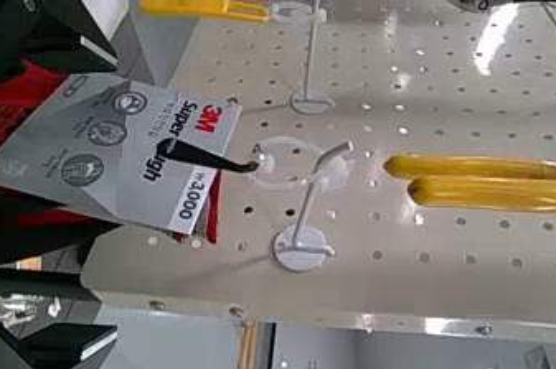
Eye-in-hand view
Query: the card, width
(A) 163 mm (B) 317 mm (C) 43 mm (D) 84 mm
Result: D
Query: For this image, determine the depth of the card.
(A) 89 mm (B) 153 mm
Result: B
